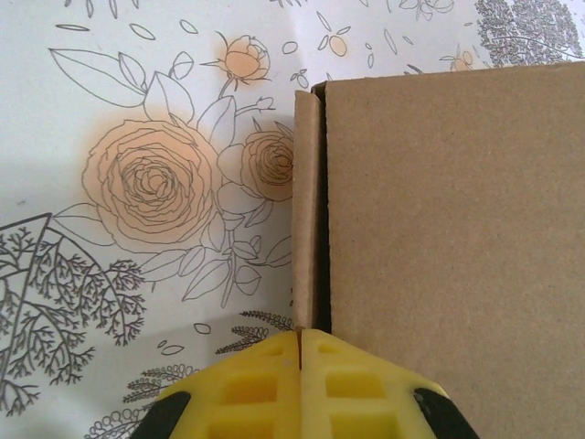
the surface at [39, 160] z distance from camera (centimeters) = 9
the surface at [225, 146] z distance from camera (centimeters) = 12
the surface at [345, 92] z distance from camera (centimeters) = 10
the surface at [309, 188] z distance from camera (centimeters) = 10
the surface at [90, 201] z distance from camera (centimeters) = 10
